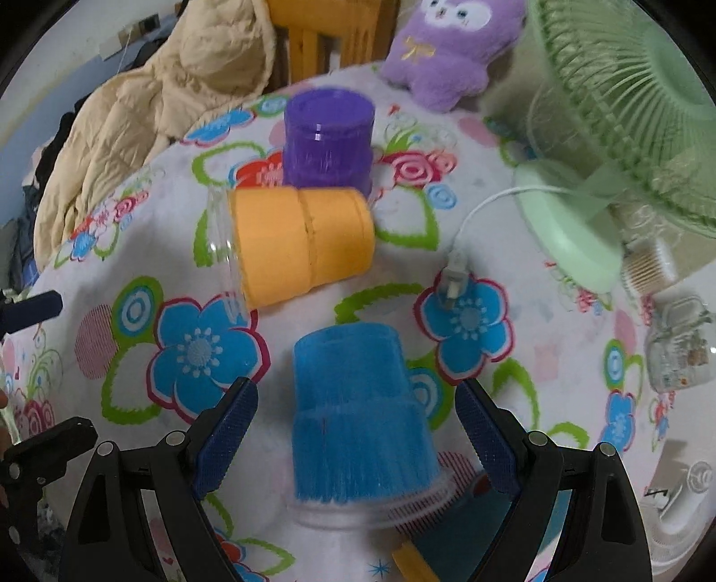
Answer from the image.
**camera to the spot at pixel 424,282 distance pls
Round it. Don't use digits.**
seven inches

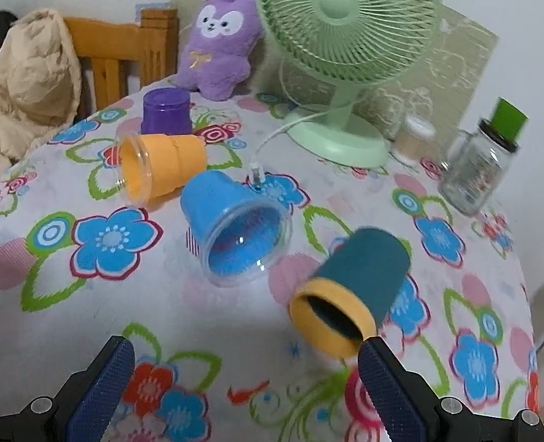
**camera to the spot at pixel 218,64 distance pls
Round it. Don't use digits.**
eighteen inches

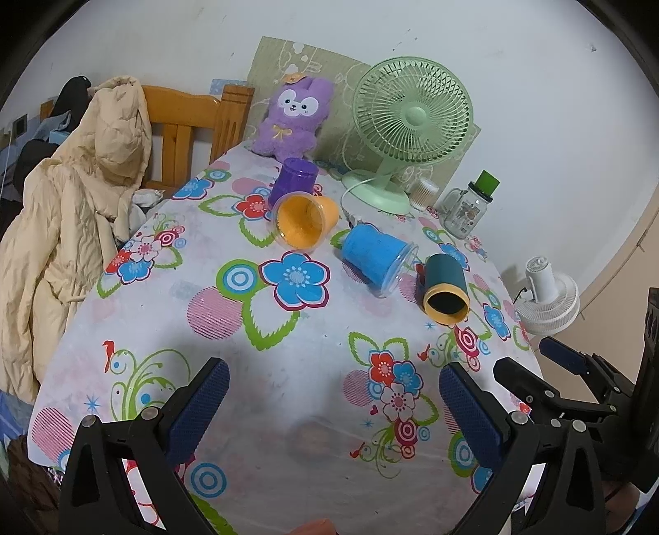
**camera to the spot at pixel 533,280 distance pls
Round it. Don't use digits.**
twenty-six inches

